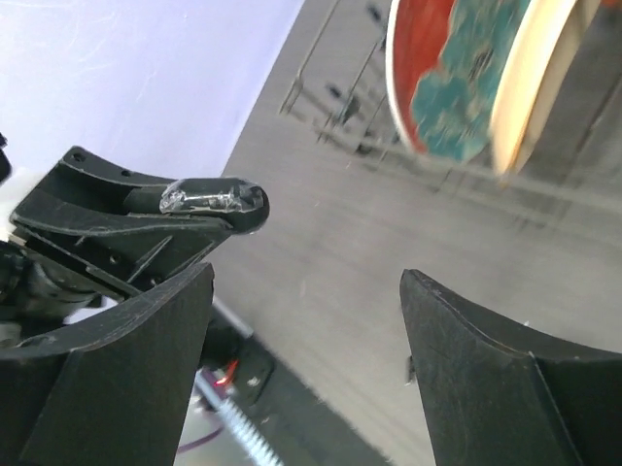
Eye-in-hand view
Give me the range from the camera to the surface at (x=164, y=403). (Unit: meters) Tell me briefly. Relative to the camera, the surface at (x=164, y=403) sits at a depth of 0.104 m.
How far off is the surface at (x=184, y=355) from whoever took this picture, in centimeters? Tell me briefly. The camera sees the surface at (x=184, y=355) at a depth of 11.9 cm.
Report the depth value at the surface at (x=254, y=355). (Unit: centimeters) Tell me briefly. The surface at (x=254, y=355) is at a depth of 54.6 cm.
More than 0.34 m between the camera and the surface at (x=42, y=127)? yes
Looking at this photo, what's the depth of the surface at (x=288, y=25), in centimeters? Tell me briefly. From where the picture was taken, the surface at (x=288, y=25) is about 78.8 cm away.
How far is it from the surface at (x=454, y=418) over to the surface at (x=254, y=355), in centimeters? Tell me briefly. Measured in 3D, the distance from the surface at (x=454, y=418) to the surface at (x=254, y=355) is 48.3 cm.
